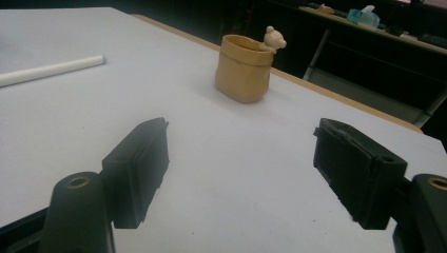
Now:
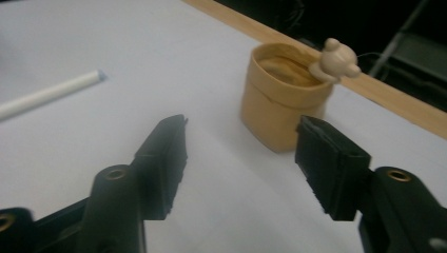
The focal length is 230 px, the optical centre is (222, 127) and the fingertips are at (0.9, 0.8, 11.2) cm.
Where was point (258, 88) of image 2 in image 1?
[230, 56]
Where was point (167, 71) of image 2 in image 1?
[155, 61]
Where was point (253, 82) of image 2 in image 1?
[226, 54]
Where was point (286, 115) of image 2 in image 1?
[248, 71]
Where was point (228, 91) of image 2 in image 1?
[203, 74]
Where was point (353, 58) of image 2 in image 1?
[282, 37]
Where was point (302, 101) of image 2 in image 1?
[257, 60]
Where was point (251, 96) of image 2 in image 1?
[225, 64]
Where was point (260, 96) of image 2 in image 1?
[232, 62]
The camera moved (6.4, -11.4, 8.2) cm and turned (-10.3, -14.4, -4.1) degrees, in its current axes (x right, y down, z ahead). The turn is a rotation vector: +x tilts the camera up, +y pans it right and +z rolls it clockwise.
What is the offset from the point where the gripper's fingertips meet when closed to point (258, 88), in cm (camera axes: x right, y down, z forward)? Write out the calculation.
Match in image 1: (230, 56)
Lens distortion: small
Without the rotation = (230, 56) rotated by (10.3, 14.4, 4.1) degrees = (300, 6)
Parallax in y = 6 − 88 = -82 px
Pixels from centre = 6 − 127 = -121 px
Depth = (focal length × move down − pixels from centre × move ahead) ÷ parallax = (230 × (-11.4) − (-121) × 8.2) ÷ (-82) = (-2622 − (-992.2)) ÷ (-82) = -1629.8 ÷ (-82) = 19.9 cm
Right of the camera = (x − centre x) × depth ÷ focal length = (258 − 222) × 19.9 ÷ 230 = 3.1 cm
Down from the camera = (y − centre y) × depth ÷ focal length = (88 − 127) × 19.9 ÷ 230 = -3.4 cm
Offset = (right, down, depth) − fingertips = (3.1, -3.4, 19.9) − (0.9, 0.8, 11.2) = (2.2, -4.2, 8.7) cm
Between the fingers? no
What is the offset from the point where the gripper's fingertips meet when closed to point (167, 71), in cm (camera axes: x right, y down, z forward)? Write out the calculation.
Match in image 1: (155, 61)
Lens distortion: small
Without the rotation = (155, 61) rotated by (10.3, 14.4, 4.1) degrees = (219, 14)
Parallax in y = 14 − 71 = -57 px
Pixels from centre = 14 − 127 = -113 px
Depth = (focal length × move down − pixels from centre × move ahead) ÷ parallax = (230 × (-11.4) − (-113) × 8.2) ÷ (-57) = (-2622 − (-926.6)) ÷ (-57) = -1695.4 ÷ (-57) = 29.7 cm
Right of the camera ≈ -7.2 cm
Down from the camera ≈ -7.3 cm
Offset = (right, down, depth) − fingertips = (-7.2, -7.3, 29.7) − (0.9, 0.8, 11.2) = (-8.1, -8.1, 18.5) cm
Between the fingers? no
